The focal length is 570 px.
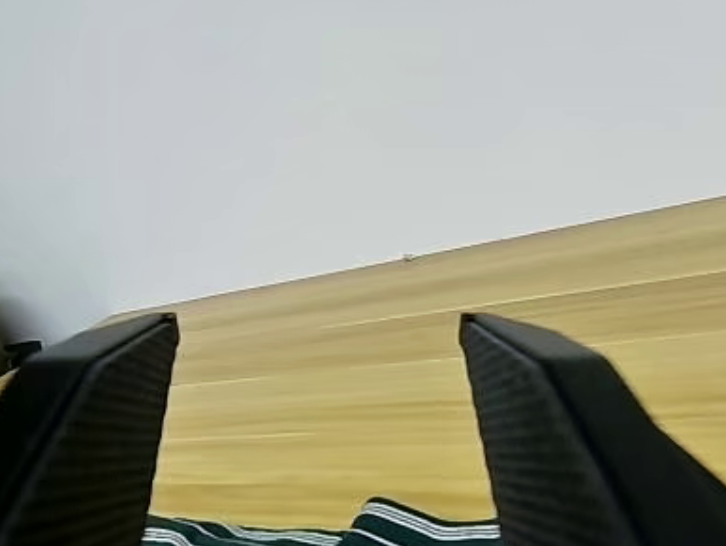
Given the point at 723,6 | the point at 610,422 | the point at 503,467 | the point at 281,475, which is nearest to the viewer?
the point at 610,422

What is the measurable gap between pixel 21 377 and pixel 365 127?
0.764 m

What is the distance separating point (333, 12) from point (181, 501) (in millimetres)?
616

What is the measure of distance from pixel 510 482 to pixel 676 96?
71.5 centimetres

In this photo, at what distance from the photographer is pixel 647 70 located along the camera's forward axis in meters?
0.673

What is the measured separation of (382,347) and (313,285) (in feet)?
0.986

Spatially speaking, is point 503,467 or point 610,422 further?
point 503,467

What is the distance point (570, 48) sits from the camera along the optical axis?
68.7cm

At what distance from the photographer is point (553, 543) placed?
0.071 metres

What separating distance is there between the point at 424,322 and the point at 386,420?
0.570 ft

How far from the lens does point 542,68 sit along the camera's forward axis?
0.705 metres

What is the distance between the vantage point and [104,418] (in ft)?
0.237

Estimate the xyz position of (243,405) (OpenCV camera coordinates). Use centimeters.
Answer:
(-12.0, 13.3, 56.3)

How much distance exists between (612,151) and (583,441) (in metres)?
0.730

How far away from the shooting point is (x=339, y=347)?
62.1 centimetres

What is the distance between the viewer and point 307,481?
0.419 metres

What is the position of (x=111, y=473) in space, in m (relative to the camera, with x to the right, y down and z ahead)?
(-0.034, 0.027, 0.075)

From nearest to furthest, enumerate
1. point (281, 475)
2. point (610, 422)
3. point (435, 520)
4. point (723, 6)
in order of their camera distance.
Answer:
point (610, 422) → point (435, 520) → point (281, 475) → point (723, 6)

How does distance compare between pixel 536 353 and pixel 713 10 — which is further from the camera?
pixel 713 10

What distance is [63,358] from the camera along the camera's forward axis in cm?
7.3

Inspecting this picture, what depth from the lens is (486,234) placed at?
2.659 feet

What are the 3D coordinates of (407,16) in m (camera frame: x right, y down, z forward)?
(0.055, -0.323, 0.725)

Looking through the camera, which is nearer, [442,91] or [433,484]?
[433,484]
